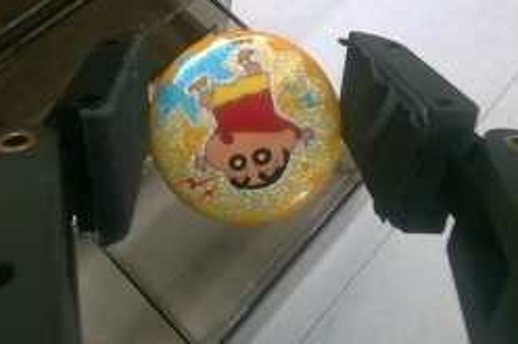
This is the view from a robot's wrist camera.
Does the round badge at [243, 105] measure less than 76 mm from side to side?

Yes.

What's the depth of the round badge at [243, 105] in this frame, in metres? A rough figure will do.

0.09

